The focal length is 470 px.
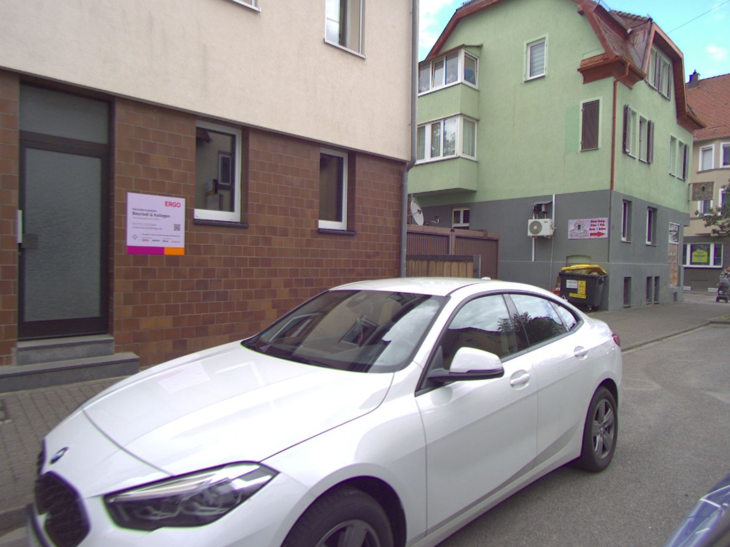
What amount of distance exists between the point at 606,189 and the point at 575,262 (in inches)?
101

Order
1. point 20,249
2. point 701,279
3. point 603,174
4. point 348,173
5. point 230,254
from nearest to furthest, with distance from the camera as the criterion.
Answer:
1. point 20,249
2. point 230,254
3. point 348,173
4. point 603,174
5. point 701,279

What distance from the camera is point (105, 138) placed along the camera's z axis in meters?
5.41

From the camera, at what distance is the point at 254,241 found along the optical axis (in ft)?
21.6

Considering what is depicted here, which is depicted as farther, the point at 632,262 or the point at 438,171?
the point at 438,171

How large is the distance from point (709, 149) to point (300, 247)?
35648 millimetres

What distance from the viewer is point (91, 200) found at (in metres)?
5.31

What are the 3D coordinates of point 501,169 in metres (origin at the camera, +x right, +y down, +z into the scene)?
(5.36, -3.98, 18.79)

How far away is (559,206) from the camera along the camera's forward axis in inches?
675

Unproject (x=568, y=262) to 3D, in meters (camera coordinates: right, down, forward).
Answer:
(7.17, -0.37, 16.91)

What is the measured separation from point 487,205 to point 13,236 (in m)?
17.1

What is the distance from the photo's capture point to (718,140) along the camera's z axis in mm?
31681

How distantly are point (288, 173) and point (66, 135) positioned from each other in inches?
114

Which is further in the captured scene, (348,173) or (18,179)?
(348,173)

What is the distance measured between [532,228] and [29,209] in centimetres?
1592

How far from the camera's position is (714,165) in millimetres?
32011

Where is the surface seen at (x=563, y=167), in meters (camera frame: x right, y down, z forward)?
(7.05, -3.67, 17.06)

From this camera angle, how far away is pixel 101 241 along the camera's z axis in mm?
5363

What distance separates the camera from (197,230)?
5.99 metres

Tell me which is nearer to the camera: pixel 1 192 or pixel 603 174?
pixel 1 192

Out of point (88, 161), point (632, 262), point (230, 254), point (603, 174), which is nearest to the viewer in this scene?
point (88, 161)

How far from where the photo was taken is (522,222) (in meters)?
18.2

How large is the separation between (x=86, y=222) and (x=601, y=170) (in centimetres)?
1585
